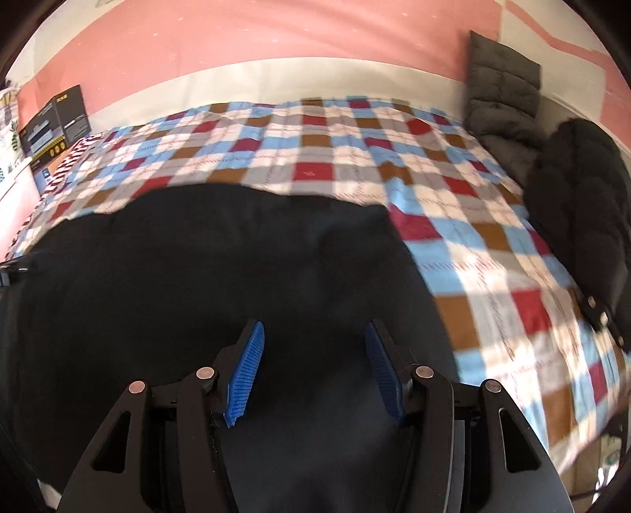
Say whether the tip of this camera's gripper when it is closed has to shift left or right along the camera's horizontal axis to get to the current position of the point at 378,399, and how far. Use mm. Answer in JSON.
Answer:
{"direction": "right", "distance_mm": 33}

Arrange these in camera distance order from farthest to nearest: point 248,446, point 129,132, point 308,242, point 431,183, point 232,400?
point 129,132, point 431,183, point 308,242, point 248,446, point 232,400

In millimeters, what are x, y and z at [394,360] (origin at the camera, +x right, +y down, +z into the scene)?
(30, 35, 82)

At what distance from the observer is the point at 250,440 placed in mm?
97

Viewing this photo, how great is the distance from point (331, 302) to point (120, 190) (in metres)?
0.509

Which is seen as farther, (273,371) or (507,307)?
(507,307)

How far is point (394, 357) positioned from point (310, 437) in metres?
0.062

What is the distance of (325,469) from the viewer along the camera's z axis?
0.089 metres

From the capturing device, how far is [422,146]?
20.73 inches

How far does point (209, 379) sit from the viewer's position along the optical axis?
7.0cm

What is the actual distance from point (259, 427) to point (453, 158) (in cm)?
64.8

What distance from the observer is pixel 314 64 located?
0.580 m

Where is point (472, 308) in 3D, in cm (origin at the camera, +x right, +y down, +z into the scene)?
(17.8, 4.8, 22.9)

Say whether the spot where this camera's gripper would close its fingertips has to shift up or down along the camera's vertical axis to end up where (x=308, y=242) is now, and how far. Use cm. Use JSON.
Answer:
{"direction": "up", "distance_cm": 5.4}

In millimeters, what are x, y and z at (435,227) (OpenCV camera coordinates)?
(175, -54, 314)

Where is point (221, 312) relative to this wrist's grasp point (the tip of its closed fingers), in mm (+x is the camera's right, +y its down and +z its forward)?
(-59, -8, 15)

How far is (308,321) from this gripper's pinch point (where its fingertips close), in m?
0.012

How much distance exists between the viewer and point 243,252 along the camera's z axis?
17.2cm

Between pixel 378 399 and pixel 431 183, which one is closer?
pixel 378 399

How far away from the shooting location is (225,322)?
140 mm

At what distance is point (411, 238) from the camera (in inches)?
11.55

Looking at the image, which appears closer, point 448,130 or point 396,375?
point 396,375

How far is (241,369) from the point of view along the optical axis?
8.0cm

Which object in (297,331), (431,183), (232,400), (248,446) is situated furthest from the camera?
(431,183)

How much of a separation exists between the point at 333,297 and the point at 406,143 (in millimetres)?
541

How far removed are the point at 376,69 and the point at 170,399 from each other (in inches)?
35.41

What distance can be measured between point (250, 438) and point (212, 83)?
909 mm
